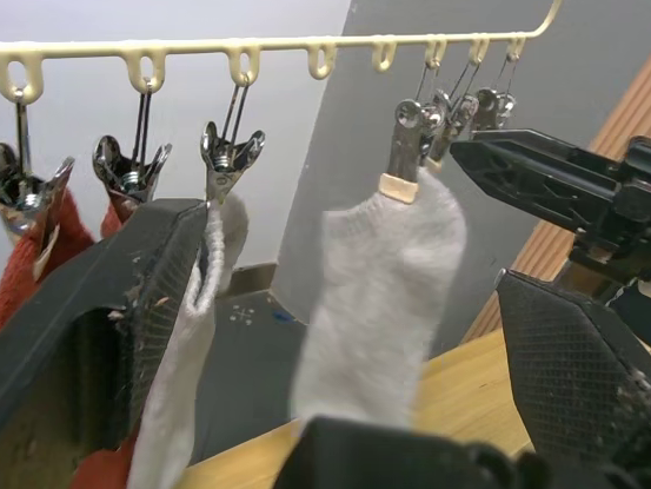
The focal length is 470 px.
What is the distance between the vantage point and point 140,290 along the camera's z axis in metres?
0.07

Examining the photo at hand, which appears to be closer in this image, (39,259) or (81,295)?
(81,295)

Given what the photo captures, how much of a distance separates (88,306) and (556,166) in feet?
0.59

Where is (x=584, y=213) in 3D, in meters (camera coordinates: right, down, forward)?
(0.104, -0.012, 0.186)

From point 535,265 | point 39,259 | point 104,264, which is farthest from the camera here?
point 535,265

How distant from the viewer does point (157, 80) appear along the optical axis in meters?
0.16

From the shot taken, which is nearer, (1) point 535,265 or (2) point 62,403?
(2) point 62,403

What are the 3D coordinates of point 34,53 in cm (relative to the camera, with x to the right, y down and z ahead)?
(-8.6, -5.6, 13.4)

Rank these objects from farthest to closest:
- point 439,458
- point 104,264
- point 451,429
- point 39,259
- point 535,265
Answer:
point 535,265, point 451,429, point 39,259, point 104,264, point 439,458

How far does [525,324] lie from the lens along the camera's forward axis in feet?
0.31

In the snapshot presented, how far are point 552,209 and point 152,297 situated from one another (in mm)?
173

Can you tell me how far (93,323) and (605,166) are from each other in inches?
7.82

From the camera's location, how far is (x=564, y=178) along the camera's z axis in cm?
18.4

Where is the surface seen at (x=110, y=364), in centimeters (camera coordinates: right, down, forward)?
(-3.1, 1.7, 6.6)

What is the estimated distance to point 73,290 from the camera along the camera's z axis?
64 mm

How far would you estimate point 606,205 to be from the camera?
17.9cm

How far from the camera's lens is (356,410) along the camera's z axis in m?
0.29

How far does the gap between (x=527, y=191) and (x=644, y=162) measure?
0.146 feet

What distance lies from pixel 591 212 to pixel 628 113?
0.58 meters

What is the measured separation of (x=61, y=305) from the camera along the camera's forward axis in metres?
0.06

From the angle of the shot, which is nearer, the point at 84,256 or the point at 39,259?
the point at 84,256

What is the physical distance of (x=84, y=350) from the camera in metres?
0.06

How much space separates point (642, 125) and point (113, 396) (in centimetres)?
76.8
